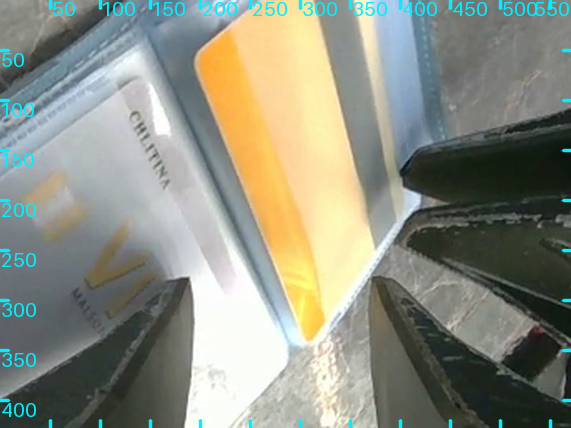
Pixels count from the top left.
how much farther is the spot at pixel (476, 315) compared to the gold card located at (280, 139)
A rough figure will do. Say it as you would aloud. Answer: thirteen centimetres
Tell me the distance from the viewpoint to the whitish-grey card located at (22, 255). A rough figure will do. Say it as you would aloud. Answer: twelve centimetres
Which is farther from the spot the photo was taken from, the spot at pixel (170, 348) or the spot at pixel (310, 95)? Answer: the spot at pixel (310, 95)
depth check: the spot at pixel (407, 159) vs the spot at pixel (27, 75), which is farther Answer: the spot at pixel (407, 159)
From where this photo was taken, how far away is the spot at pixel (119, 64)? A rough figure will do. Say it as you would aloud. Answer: thirteen centimetres
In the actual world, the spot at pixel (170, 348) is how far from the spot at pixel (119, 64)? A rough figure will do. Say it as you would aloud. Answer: five centimetres
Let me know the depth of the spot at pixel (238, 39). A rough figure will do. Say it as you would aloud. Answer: fourteen centimetres
